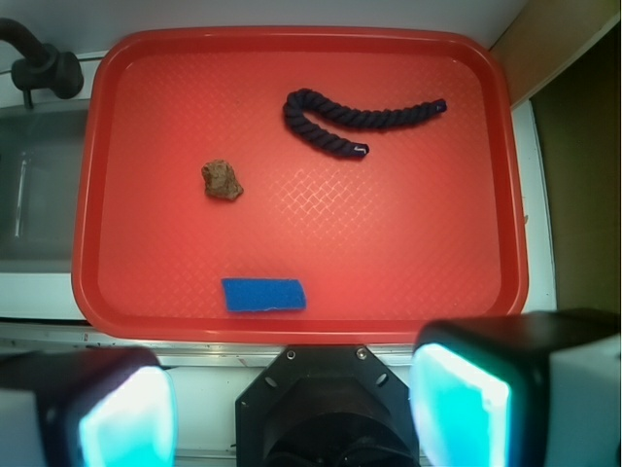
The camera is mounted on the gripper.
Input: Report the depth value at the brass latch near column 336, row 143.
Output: not in frame
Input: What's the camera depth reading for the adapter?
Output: adapter not found
Input: Is the separation between the point at column 43, row 80 and the camera under 0.7 m? (Y/N)
Output: Y
Input: What distance separates the point at column 300, row 202 from the rock near column 222, row 182?
Output: approx. 0.073 m
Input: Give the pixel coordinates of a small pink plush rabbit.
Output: not in frame
Input: How far away does the tray near column 505, row 194 sit from the point where this was shot?
Output: approx. 0.289 m
